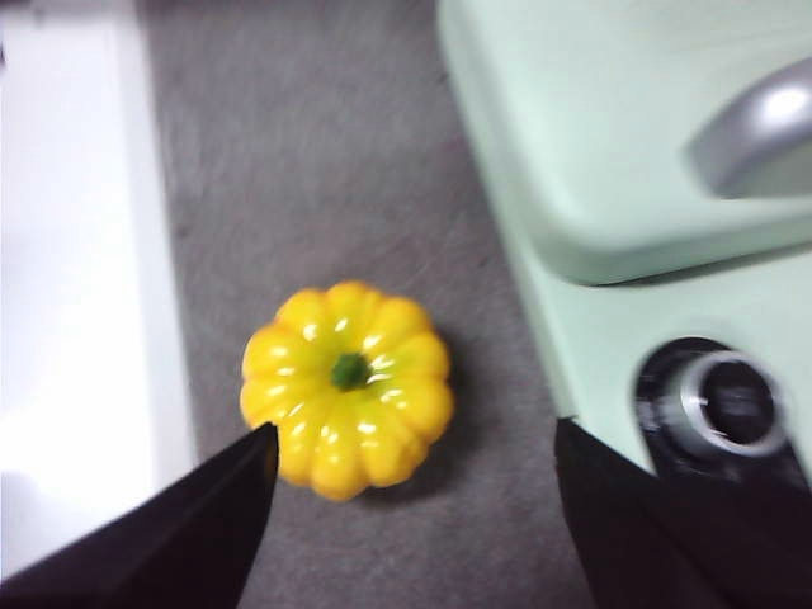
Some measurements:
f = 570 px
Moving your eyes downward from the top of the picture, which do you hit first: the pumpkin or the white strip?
the white strip
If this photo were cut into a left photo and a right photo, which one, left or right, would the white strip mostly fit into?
left
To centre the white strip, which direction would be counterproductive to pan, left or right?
right
